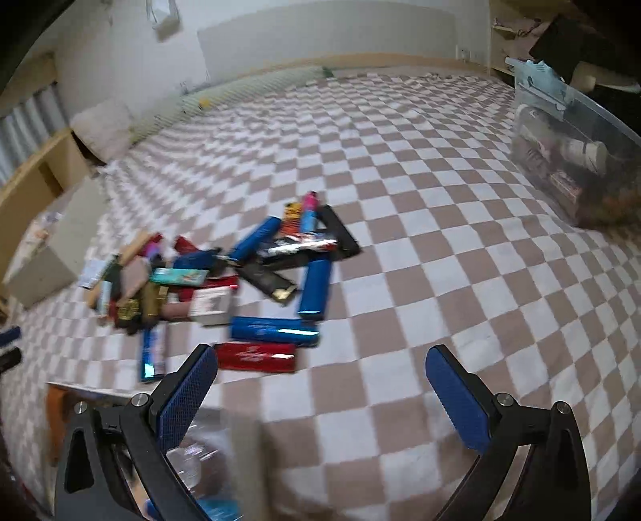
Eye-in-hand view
Okay, pixel [143, 336] versus pixel [343, 168]: which one's closer to the camera? Answer in a sentence.
Between pixel [143, 336] and pixel [343, 168], the lens is nearest to pixel [143, 336].

Okay, pixel [298, 341] versus pixel [494, 162]: which one's closer to the camera? Answer in a sentence.
Between pixel [298, 341] and pixel [494, 162], the lens is nearest to pixel [298, 341].

Okay, pixel [324, 211] versus pixel [336, 453]: which one's closer to the camera? Answer in a sentence.
Between pixel [324, 211] and pixel [336, 453], the lens is nearest to pixel [336, 453].

